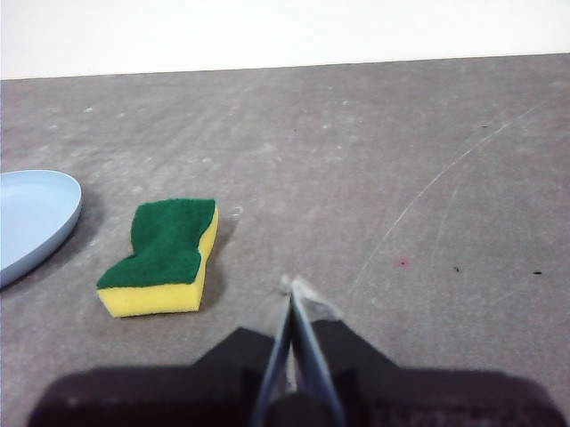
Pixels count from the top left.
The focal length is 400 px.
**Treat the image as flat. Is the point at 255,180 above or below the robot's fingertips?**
Above.

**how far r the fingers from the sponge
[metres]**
Roughly 0.158 metres.

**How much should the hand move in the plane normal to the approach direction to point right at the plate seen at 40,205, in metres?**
Left 0.256 metres, then down 0.069 metres.

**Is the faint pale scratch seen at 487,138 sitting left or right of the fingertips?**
Right.

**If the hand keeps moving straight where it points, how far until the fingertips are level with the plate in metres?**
Roughly 0.272 metres.

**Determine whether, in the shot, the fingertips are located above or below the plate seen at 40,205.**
Below.

